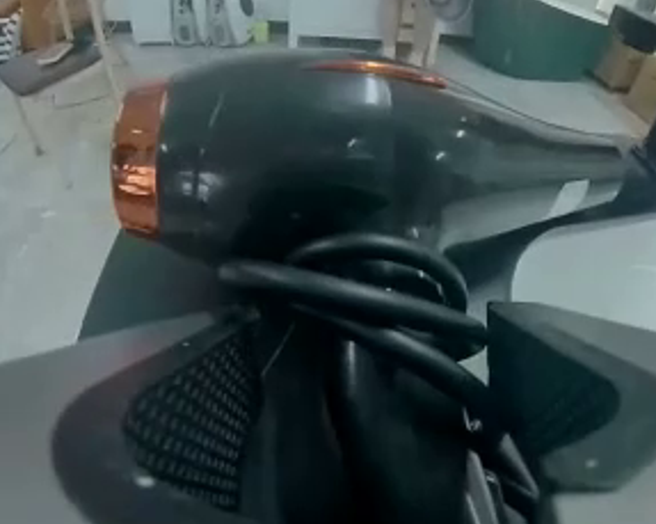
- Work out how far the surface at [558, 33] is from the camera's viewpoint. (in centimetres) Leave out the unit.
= 160
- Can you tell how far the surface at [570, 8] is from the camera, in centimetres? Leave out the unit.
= 165
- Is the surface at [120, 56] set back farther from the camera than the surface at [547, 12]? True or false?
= true
